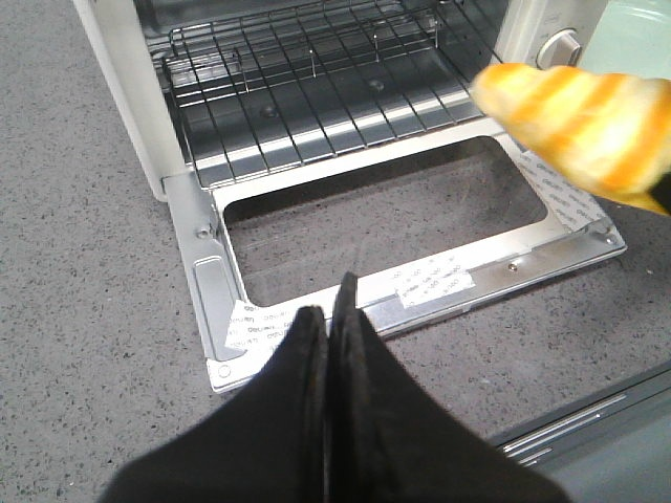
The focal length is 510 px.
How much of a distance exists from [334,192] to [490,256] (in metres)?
0.14

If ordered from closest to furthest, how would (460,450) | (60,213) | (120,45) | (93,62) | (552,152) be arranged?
(460,450) → (120,45) → (552,152) → (60,213) → (93,62)

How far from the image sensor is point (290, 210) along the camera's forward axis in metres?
0.40

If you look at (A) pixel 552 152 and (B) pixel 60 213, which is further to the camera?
(B) pixel 60 213

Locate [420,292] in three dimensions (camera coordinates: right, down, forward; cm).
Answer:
(5.3, 4.1, 32.3)

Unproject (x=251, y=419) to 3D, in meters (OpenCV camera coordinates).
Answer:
(-0.012, 0.026, 0.070)

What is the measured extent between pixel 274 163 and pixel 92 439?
210 mm

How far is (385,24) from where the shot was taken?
1.604ft

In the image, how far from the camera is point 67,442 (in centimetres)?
30.1

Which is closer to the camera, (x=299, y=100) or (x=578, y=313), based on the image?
(x=578, y=313)

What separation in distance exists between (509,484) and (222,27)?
47.1 cm

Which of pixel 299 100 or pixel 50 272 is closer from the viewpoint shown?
pixel 50 272

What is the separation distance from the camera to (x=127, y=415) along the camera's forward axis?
0.31 meters

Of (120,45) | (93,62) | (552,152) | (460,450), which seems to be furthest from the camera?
(93,62)

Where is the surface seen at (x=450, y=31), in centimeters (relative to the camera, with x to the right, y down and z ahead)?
(10.3, -17.8, 46.9)

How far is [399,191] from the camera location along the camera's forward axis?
0.42m

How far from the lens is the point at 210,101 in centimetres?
41.9

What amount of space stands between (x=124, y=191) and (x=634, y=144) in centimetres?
35.6

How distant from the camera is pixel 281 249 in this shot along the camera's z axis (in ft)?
1.25

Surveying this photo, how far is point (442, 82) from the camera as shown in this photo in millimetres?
445

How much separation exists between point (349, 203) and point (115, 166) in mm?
198

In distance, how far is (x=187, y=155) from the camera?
376mm

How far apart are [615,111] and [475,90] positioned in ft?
0.28
